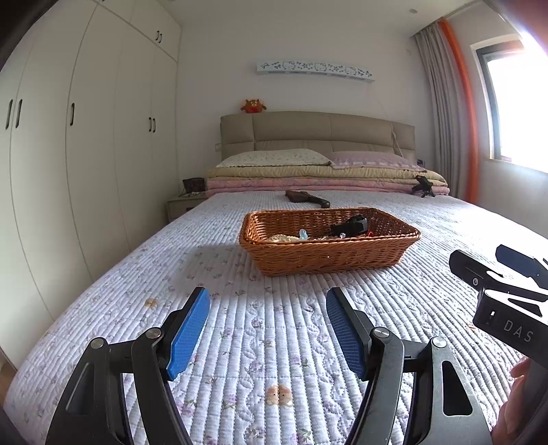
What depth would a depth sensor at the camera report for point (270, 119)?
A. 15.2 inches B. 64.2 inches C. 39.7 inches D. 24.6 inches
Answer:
B
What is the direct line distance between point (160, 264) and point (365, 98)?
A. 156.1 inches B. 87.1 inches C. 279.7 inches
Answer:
B
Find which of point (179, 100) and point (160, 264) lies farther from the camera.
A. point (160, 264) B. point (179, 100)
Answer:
B
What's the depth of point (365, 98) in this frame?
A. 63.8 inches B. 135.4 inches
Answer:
A
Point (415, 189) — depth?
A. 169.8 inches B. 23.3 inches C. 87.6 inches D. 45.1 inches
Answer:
D
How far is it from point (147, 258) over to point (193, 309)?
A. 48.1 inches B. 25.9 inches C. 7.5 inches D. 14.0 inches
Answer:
D
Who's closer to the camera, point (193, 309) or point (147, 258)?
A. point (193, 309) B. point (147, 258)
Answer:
A
